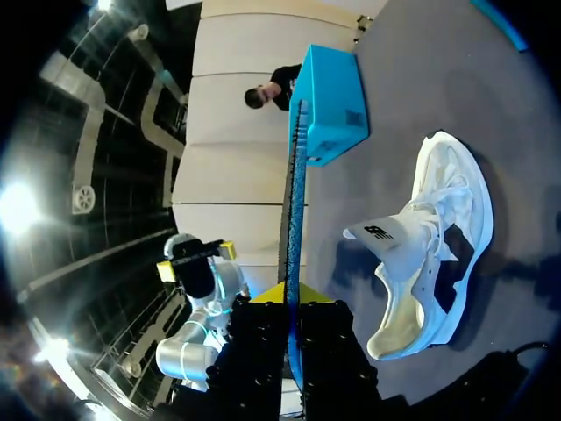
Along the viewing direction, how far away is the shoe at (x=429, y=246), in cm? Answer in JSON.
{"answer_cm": 13.2}
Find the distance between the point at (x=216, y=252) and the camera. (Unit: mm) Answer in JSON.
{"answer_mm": 306}
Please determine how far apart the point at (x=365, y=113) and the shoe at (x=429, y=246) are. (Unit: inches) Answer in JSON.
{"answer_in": 15.0}
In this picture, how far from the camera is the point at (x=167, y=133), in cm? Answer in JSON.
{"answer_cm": 423.9}
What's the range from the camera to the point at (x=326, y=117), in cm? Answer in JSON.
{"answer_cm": 36.4}
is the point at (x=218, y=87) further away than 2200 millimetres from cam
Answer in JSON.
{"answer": false}
